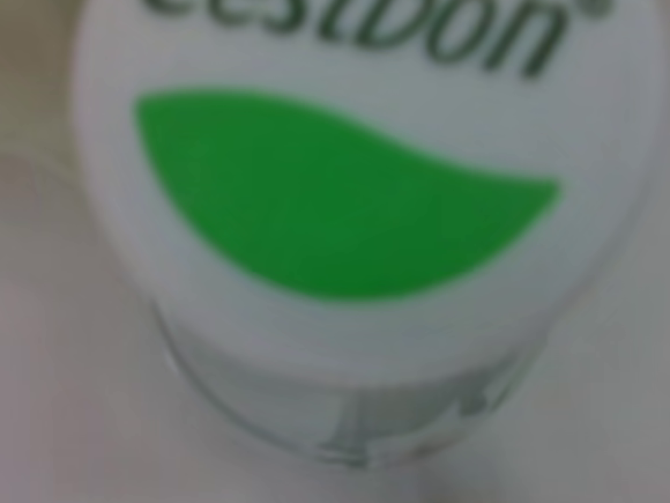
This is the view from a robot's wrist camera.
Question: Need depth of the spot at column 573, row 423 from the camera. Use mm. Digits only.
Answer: 203

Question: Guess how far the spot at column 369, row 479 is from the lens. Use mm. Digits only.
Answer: 203

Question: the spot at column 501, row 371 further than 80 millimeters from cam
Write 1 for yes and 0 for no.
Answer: 1

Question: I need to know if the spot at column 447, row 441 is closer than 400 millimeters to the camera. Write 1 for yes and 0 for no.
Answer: 1

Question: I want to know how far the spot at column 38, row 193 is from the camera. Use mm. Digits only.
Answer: 219

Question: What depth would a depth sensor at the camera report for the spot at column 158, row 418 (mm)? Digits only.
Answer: 208

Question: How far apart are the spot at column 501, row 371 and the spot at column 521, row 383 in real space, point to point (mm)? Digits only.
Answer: 6

